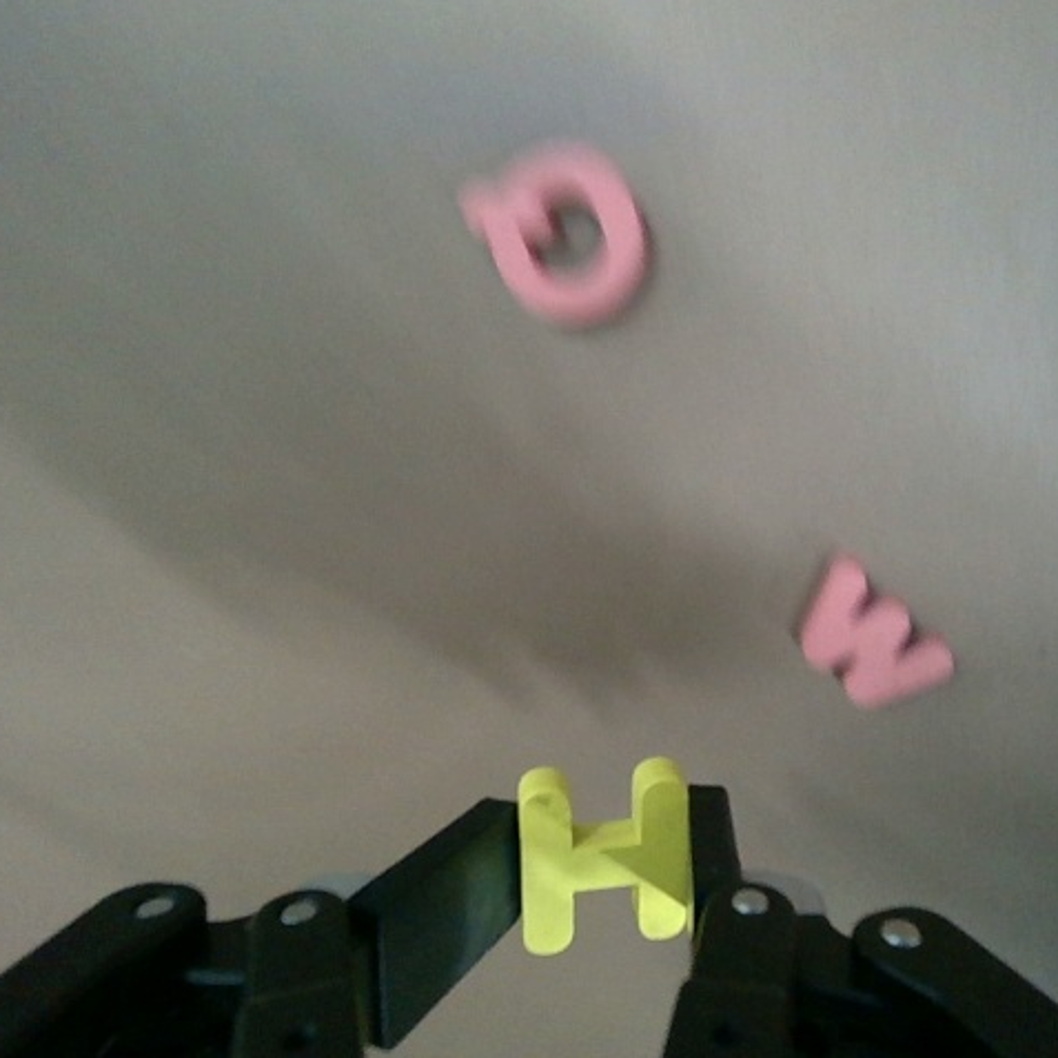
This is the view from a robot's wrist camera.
<question>If a horizontal line sweeps down the photo from its top edge, which would it touch first, the red round letter near (564,231) or the red W-shaped letter near (872,637)?
a: the red W-shaped letter
b: the red round letter</question>
<answer>b</answer>
<question>Which object has less sideways clearance from the picture's left border, the red round letter near (564,231) or the red W-shaped letter near (872,637)?
a: the red round letter
b: the red W-shaped letter</question>
<answer>a</answer>
<question>Using screen coordinates where y increases downward, is the dy needed to move a cursor from the red round letter near (564,231) to the red W-shaped letter near (872,637) negative or positive?
a: negative
b: positive</question>
<answer>b</answer>
<question>Which appears later when sweeping across the photo from left to right, the red round letter near (564,231) or the red W-shaped letter near (872,637)?
a: the red W-shaped letter
b: the red round letter</question>
<answer>a</answer>
